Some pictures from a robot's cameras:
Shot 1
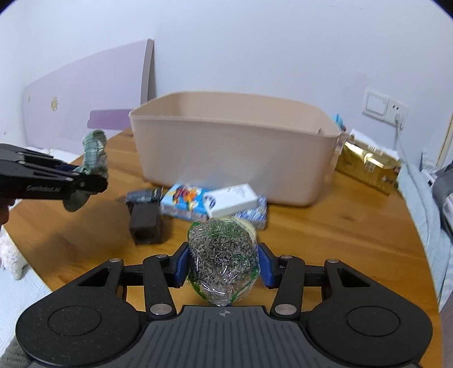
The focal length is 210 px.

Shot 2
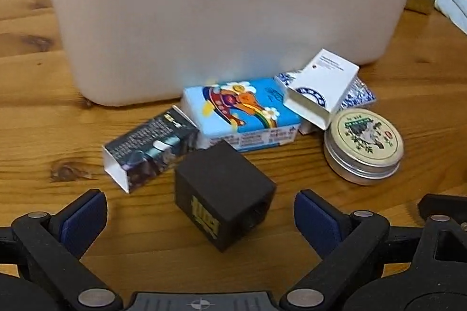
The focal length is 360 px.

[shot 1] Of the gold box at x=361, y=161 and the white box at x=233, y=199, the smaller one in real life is the white box.
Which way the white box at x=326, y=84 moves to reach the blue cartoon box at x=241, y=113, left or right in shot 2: left.
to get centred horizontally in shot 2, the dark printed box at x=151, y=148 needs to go right.
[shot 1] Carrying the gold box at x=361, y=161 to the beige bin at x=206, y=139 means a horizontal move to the left in the frame.
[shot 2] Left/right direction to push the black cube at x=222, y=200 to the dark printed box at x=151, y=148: left.
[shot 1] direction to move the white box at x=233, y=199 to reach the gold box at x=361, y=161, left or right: right
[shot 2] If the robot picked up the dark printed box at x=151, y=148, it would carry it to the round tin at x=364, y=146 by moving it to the right in the frame.
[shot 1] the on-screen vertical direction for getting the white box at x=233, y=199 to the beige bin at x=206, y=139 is up
